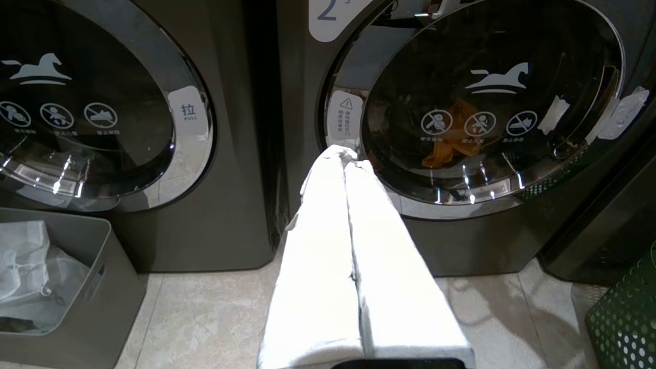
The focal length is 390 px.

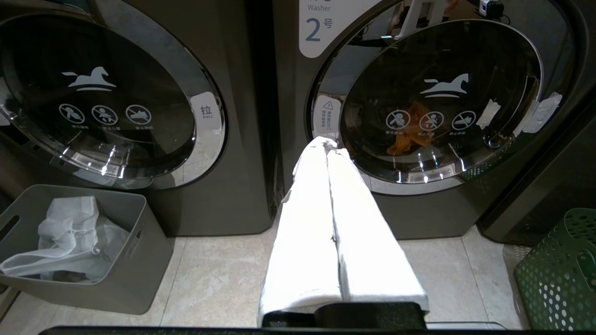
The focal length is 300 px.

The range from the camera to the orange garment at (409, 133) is 74 cm.
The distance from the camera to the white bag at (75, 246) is 79 cm.
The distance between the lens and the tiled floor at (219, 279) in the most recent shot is 103 cm.
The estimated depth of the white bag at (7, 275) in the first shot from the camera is 76 cm.
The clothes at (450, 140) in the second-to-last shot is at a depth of 74 cm.
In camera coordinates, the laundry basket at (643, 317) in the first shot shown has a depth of 84 cm.
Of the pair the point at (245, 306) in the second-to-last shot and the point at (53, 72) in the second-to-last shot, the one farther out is the point at (245, 306) in the second-to-last shot.
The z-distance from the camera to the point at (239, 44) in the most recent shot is 59 cm.
